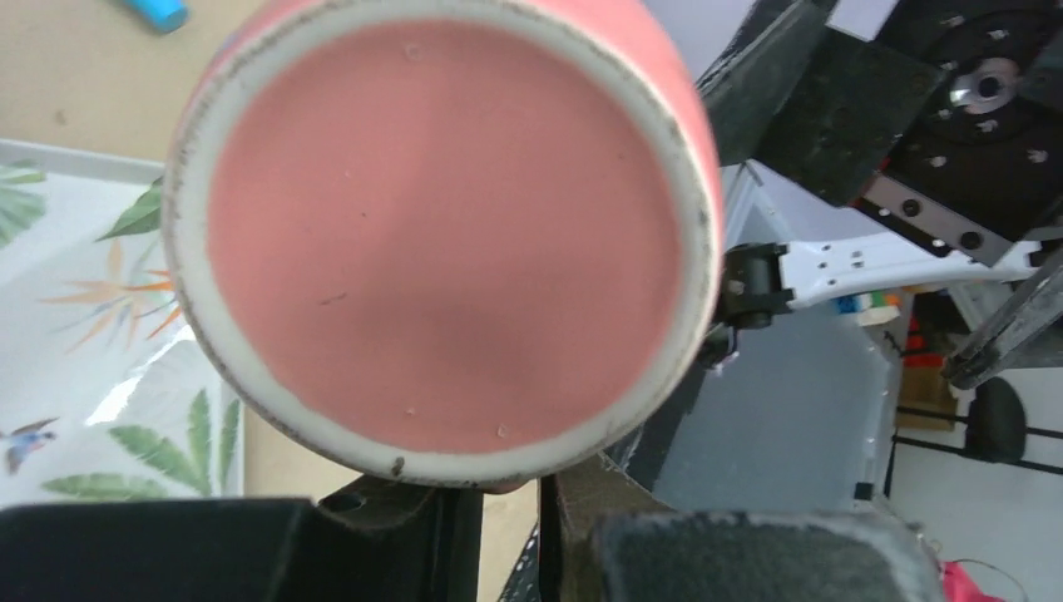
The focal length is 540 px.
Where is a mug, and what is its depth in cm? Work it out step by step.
Location: (444, 207)
Edges: (164, 243), (721, 243)
Size in the image = 721 - 164 = 557 px
Physical size ≈ 7.3 cm
Depth = focal length * physical size / size in the image = 540 * 7.3 / 557 = 7.1 cm
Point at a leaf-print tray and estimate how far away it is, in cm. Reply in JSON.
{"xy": [119, 406], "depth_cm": 33.4}
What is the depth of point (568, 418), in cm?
7.8
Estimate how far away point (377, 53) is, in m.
0.062
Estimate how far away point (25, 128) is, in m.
0.335
